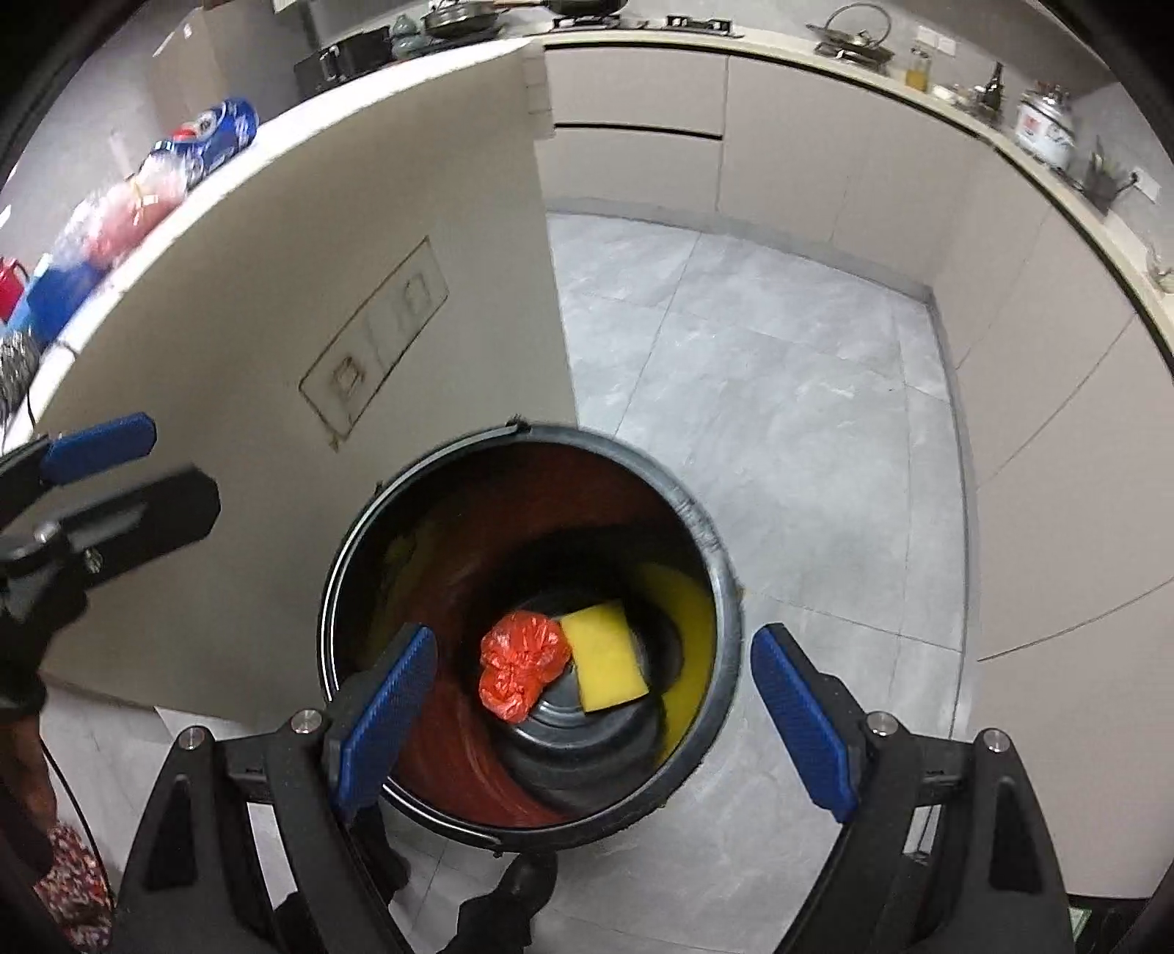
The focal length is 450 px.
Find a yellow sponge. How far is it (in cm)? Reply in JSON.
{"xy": [609, 677], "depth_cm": 42.1}
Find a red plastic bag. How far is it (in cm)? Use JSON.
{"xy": [523, 650], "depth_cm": 42.1}
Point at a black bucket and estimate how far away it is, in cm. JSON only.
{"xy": [544, 518], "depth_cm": 36.4}
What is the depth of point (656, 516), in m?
0.277
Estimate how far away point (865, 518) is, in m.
0.939
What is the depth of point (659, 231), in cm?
147.9
